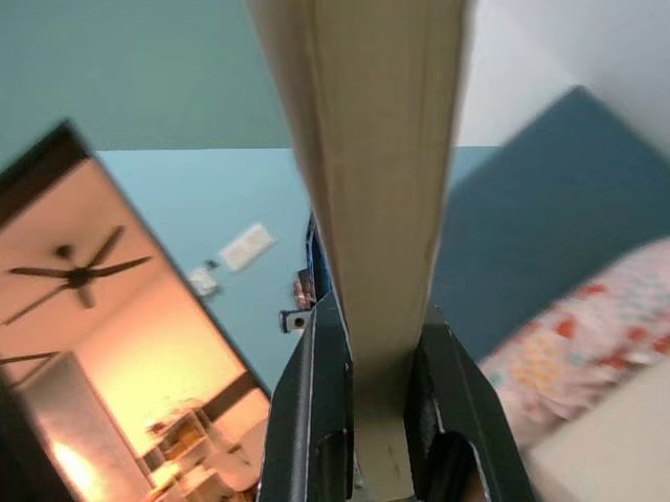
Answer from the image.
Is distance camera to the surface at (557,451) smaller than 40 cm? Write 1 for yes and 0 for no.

0

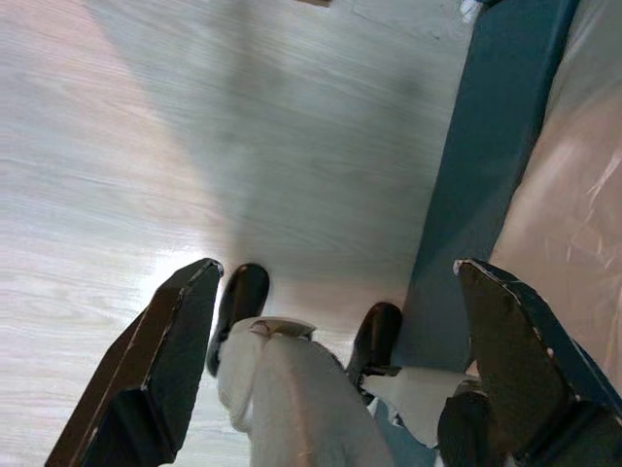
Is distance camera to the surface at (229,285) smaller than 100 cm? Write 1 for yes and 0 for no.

1

